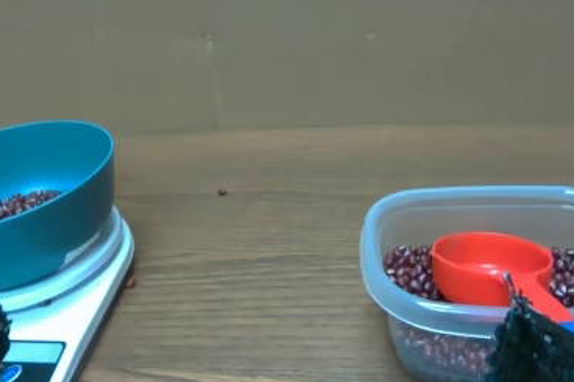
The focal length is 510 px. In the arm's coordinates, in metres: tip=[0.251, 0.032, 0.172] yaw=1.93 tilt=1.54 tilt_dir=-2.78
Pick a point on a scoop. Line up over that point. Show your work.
Scoop: at (474, 256)
Where the gripper would land: below the picture
Error right in the picture ≈ 0.121 m
Error up in the picture ≈ 0.180 m
Picture right, in the arm's axes = (cos(yaw), sin(yaw)) = (cos(1.93), sin(1.93)) = (-0.352, 0.936)
Picture up, in the arm's axes = (-sin(yaw), cos(yaw)) = (-0.936, -0.352)
Move = error right · picture right + error up · picture up = 0.121 · (-0.352, 0.936) + 0.180 · (-0.936, -0.352) = (-0.211, 0.050) m
New position = tip + move = (0.251, 0.032) + (-0.211, 0.050) = (0.040, 0.082) m
Distance to move = √((-0.211)² + 0.050²) = 0.217 m
Lined up before the move (within 0.02 m)? 0.217 ≥ 0.02, so no
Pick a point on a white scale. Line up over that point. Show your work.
White scale: at (56, 307)
Where the gripper would land: below the picture
Error right in the picture ≈ -0.152 m
Error up in the picture ≈ 0.190 m
Picture right, in the arm's axes = (cos(yaw), sin(yaw)) = (cos(1.93), sin(1.93)) = (-0.352, 0.936)
Picture up, in the arm's axes = (-sin(yaw), cos(yaw)) = (-0.936, -0.352)
Move = error right · picture right + error up · picture up = -0.152 · (-0.352, 0.936) + 0.190 · (-0.936, -0.352) = (-0.124, -0.209) m
New position = tip + move = (0.251, 0.032) + (-0.124, -0.209) = (0.127, -0.177) m
Distance to move = √((-0.124)² + (-0.209)²) = 0.243 m
Lined up before the move (within 0.02 m)? 0.243 ≥ 0.02, so no
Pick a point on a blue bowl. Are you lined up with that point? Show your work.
Blue bowl: at (25, 158)
Where the gripper would land: below the picture
Error right in the picture ≈ -0.215 m
Error up in the picture ≈ 0.324 m
Picture right, in the arm's axes = (cos(yaw), sin(yaw)) = (cos(1.93), sin(1.93)) = (-0.352, 0.936)
Picture up, in the arm's axes = (-sin(yaw), cos(yaw)) = (-0.936, -0.352)
Move = error right · picture right + error up · picture up = -0.215 · (-0.352, 0.936) + 0.324 · (-0.936, -0.352) = (-0.228, -0.315) m
New position = tip + move = (0.251, 0.032) + (-0.228, -0.315) = (0.023, -0.283) m
Distance to move = √((-0.228)² + (-0.315)²) = 0.389 m
Lined up (within 0.02 m)? 0.389 ≥ 0.02, so no
